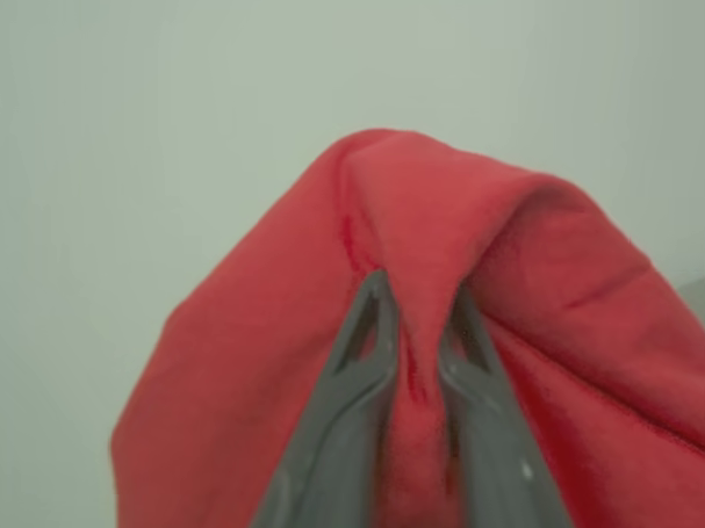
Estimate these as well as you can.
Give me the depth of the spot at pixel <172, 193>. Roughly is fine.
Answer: ~0.53 meters
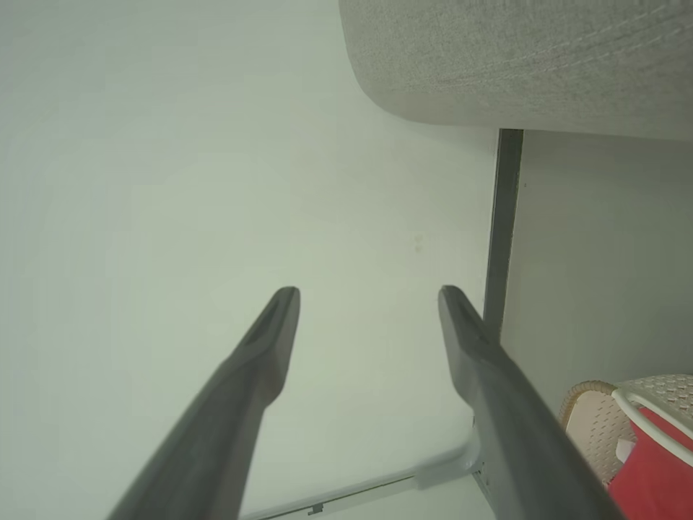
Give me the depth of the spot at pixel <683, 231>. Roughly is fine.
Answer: ~0.37 meters
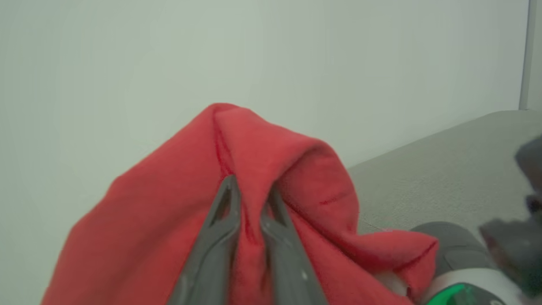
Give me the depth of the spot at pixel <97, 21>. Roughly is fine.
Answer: ~0.45 meters
